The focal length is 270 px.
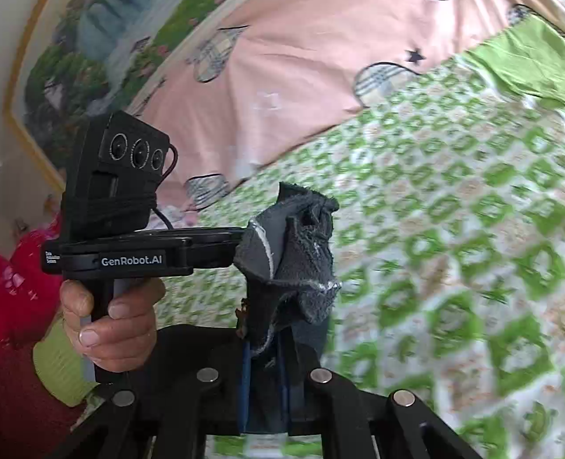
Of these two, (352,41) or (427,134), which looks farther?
(352,41)

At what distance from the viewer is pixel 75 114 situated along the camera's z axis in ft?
3.182

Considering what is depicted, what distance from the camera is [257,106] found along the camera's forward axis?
58.8 cm

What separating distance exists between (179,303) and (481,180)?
538mm

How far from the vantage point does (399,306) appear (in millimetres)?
207

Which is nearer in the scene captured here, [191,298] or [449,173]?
[449,173]

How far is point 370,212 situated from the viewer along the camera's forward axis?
360mm

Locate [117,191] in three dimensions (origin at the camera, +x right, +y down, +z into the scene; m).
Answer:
(-0.105, -0.027, 0.150)

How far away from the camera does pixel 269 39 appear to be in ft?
1.711

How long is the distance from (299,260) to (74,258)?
0.385ft

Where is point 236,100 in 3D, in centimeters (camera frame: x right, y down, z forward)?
(-10.4, -31.1, 59.0)

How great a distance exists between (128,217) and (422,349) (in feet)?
0.746

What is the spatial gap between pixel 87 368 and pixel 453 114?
598 millimetres

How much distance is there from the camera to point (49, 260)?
12.8 cm

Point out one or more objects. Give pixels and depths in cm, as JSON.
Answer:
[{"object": "waistband", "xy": [291, 252], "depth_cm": 10.2}, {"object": "pink quilt", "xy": [285, 71], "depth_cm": 54.2}]

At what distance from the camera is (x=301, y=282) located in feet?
0.310

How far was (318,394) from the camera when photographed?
70 mm

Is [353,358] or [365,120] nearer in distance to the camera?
[353,358]
